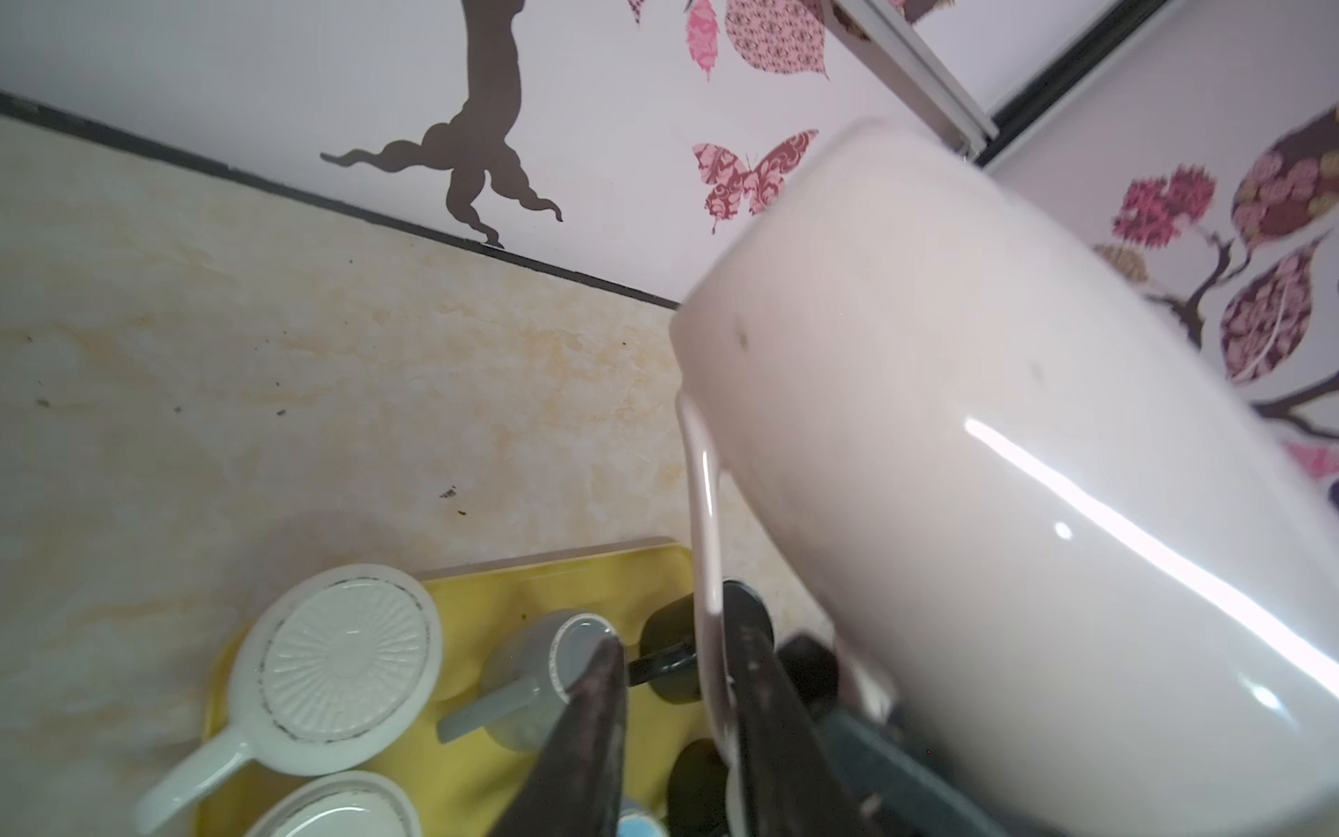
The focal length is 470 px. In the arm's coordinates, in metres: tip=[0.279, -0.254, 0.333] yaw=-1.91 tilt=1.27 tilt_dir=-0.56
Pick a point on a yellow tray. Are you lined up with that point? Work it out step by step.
Yellow tray: pixel (462, 780)
Spot straight below the gripper: (675, 665)
Gap right in the picture ≈ 0.046 m, after correcting for the viewing angle (in raw pixels, the point is left of the landing spot)
Gap up in the picture ≈ 0.007 m, after correcting for the viewing angle (in raw pixels, the point is below the landing spot)
Picture right, in the arm's axes = (cos(yaw), sin(yaw)) = (cos(-1.91), sin(-1.91)) = (-0.333, -0.943)
Picture up, in the arm's axes = (-sin(yaw), cos(yaw)) = (0.943, -0.333)
Move = gap right * picture right + gap up * picture up = 0.046 * (-0.333, -0.943) + 0.007 * (0.943, -0.333) = (-0.009, -0.046) m
Goal = tip + move = (0.279, -0.254) + (-0.009, -0.046) = (0.270, -0.300) m
Length of the move = sqrt((-0.009)^2 + (-0.046)^2) = 0.047 m
Lined up (within 0.02 m)? 0.047 >= 0.02, so no
